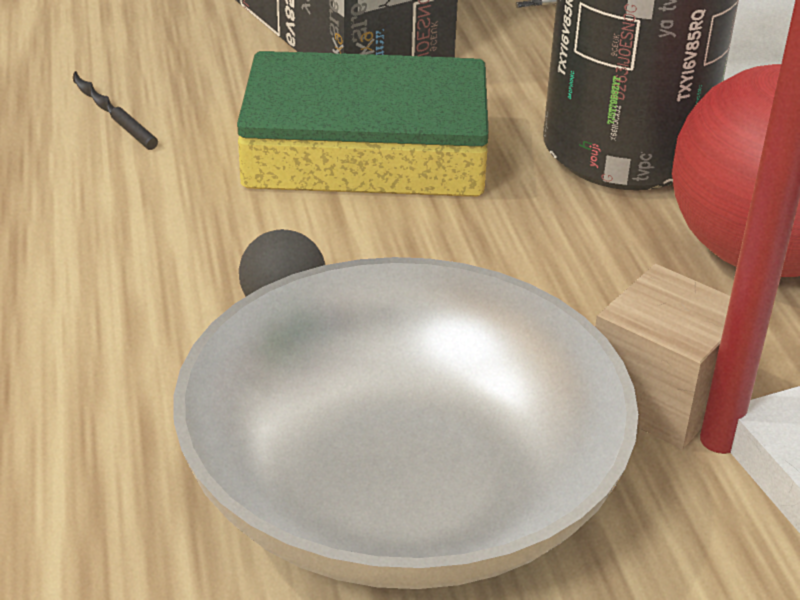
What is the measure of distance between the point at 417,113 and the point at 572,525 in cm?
20.5

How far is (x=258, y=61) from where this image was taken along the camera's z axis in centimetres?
50.9

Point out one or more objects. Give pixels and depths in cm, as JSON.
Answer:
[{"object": "sponge", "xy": [364, 124], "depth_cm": 47.3}]

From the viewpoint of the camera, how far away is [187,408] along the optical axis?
348 millimetres

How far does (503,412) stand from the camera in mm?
387

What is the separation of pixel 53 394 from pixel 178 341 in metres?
0.042

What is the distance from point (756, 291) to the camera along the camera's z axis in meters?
0.349

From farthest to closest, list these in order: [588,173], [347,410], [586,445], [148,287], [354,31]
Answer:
[354,31]
[588,173]
[148,287]
[347,410]
[586,445]

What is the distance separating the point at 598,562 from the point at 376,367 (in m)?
0.091

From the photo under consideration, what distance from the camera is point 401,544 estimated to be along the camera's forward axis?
0.348 m

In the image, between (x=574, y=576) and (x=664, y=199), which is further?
(x=664, y=199)

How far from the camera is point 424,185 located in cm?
48.4

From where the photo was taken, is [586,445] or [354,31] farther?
[354,31]

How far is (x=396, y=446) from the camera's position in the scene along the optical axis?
377mm

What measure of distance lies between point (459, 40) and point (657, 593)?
0.313m

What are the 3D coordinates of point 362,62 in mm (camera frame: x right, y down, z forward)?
(-14, -91, 510)

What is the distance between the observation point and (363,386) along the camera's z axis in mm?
395

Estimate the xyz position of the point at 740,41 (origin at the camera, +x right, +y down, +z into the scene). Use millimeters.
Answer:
(150, -114, 587)
